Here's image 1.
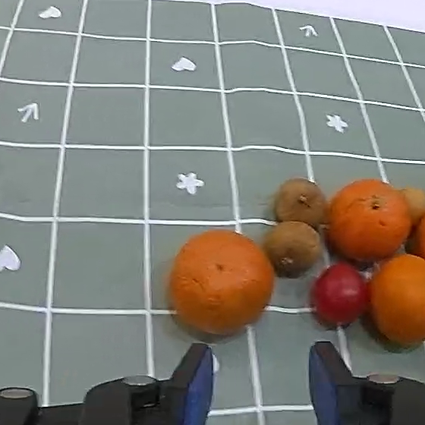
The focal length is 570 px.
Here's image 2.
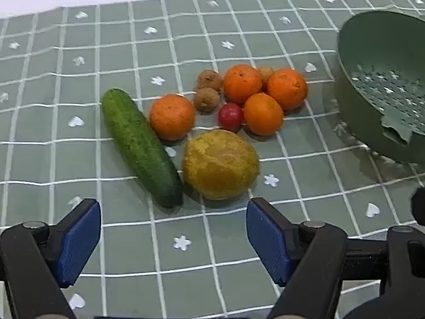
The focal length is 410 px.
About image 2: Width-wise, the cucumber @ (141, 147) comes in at 38 mm.
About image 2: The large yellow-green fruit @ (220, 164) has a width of 67 mm.
